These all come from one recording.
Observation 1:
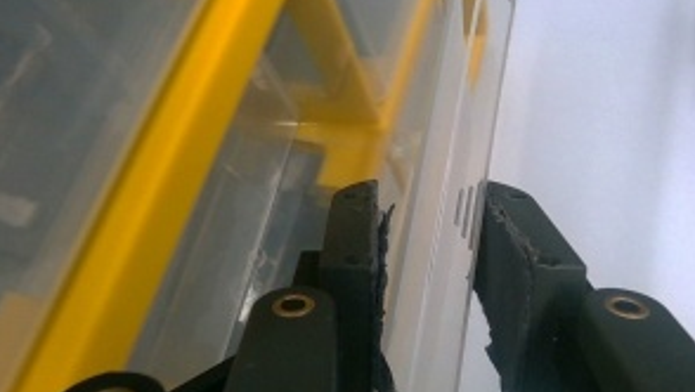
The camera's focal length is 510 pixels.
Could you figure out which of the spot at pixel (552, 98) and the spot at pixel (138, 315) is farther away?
spot at pixel (552, 98)
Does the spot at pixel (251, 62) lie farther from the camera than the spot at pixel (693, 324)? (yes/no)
no
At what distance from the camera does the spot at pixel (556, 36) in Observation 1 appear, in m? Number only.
0.324
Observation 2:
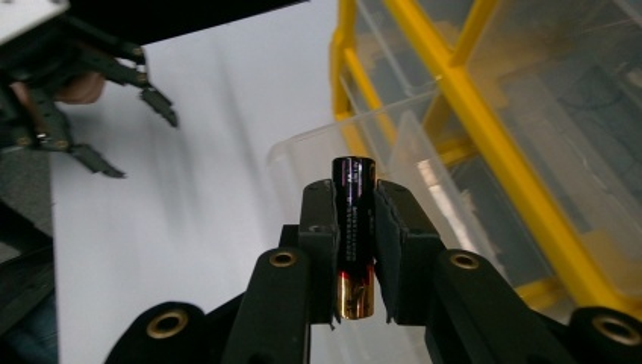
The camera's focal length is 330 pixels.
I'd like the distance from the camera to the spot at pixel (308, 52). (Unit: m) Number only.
0.452
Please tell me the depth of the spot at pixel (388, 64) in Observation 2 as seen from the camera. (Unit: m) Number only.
0.239
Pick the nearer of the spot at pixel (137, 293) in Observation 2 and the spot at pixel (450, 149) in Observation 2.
spot at pixel (450, 149) in Observation 2
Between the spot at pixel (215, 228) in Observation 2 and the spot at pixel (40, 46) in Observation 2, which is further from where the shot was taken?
spot at pixel (215, 228) in Observation 2
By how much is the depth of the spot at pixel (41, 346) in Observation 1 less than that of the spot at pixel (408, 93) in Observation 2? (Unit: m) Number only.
0.100
